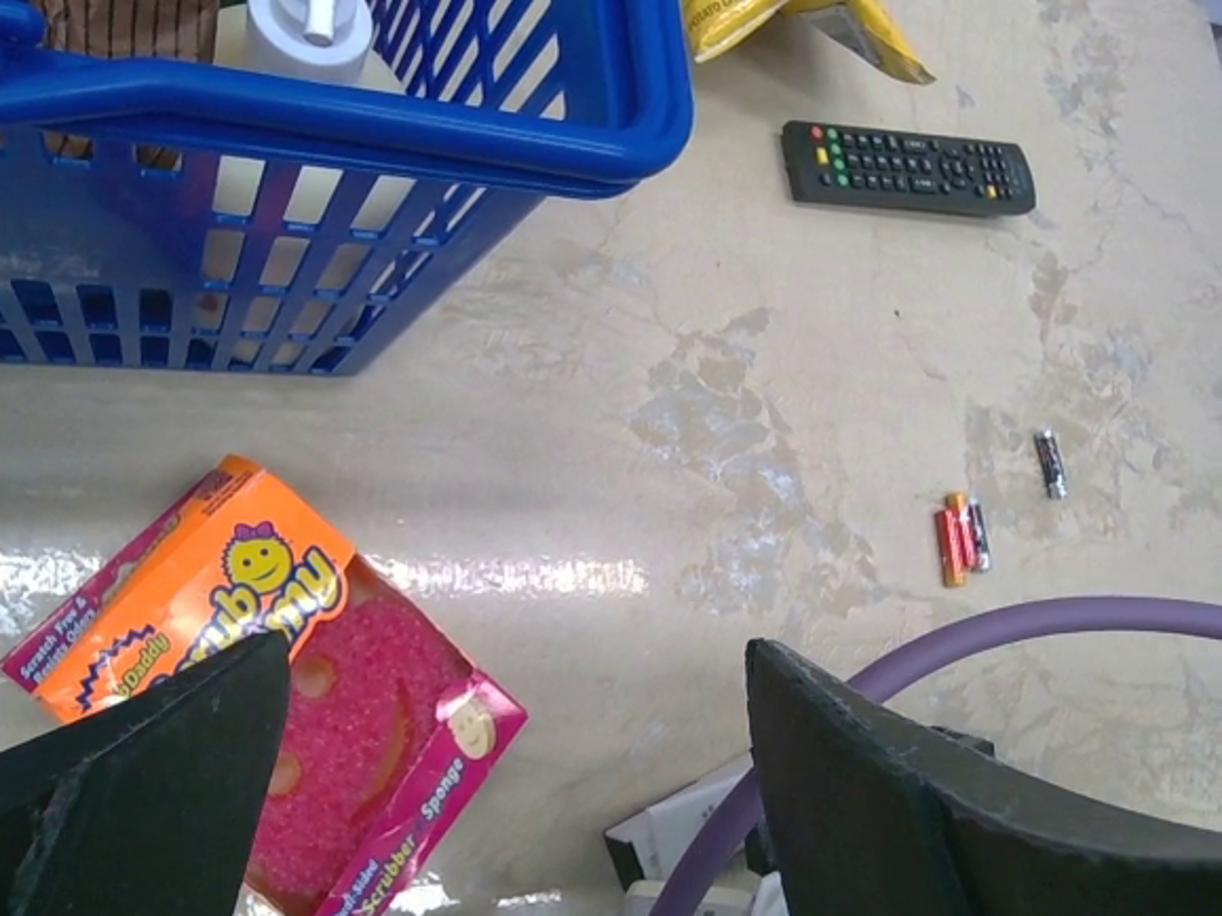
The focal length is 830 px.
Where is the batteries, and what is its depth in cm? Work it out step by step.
Pixel: (961, 535)
Opposite edges: (956, 492), (967, 576)
Span in the image = √((967 − 956)² + (576 − 492)²) = 85 px
Real span ≈ 4.8 cm
Distance = focal length × real span ÷ span in the image = 830 × 4.8 ÷ 85 = 46.9 cm
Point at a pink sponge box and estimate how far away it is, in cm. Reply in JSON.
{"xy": [361, 729], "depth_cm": 28.4}
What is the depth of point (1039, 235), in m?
0.56
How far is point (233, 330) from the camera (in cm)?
27.4
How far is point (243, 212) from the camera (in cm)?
20.2
